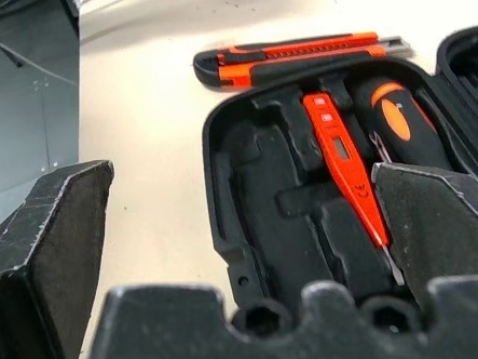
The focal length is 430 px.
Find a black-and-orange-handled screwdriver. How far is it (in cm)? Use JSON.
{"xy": [387, 110], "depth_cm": 24.5}
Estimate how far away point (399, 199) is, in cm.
9.0
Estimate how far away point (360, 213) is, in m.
0.215
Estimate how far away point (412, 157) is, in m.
0.225
